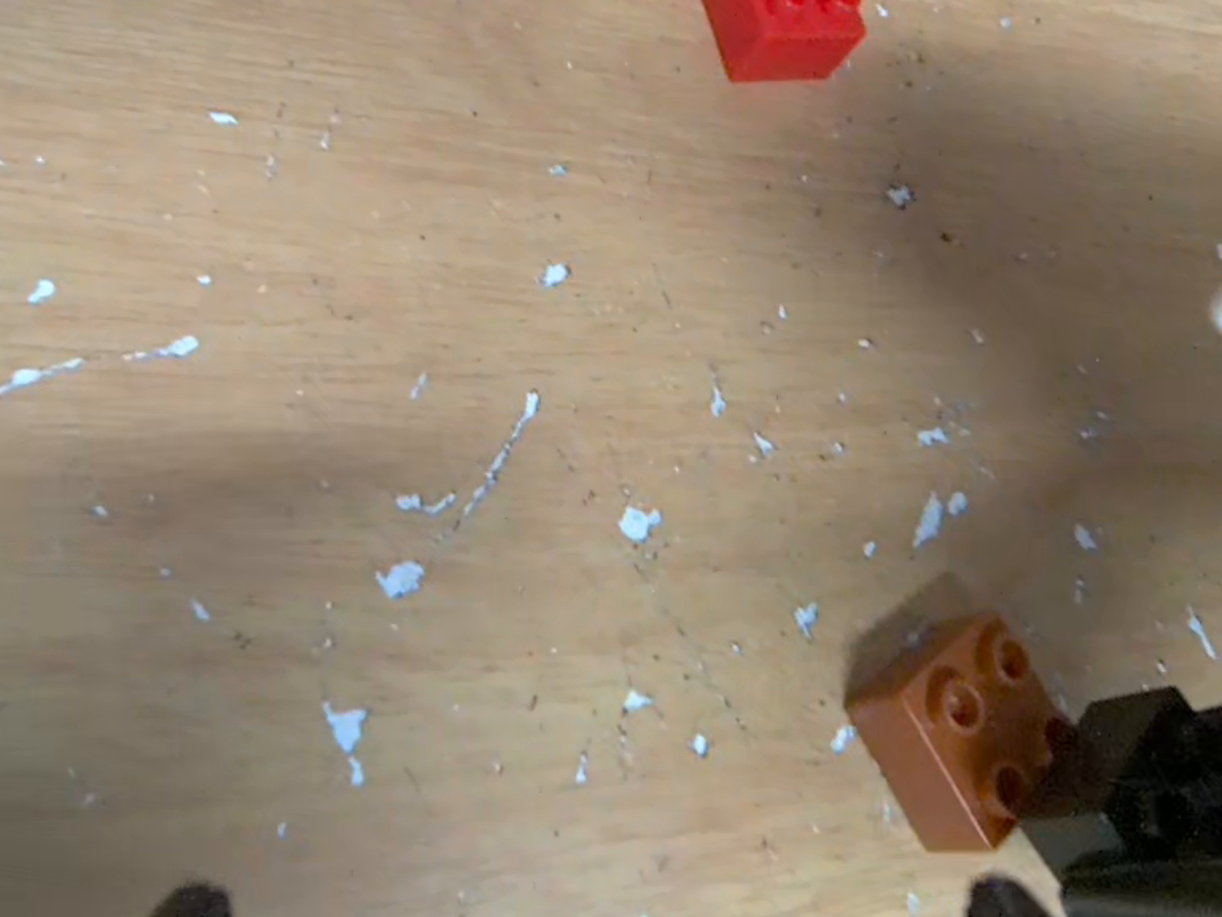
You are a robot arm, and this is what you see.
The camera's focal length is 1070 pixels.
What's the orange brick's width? 3.6cm
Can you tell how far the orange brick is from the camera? 20.6cm
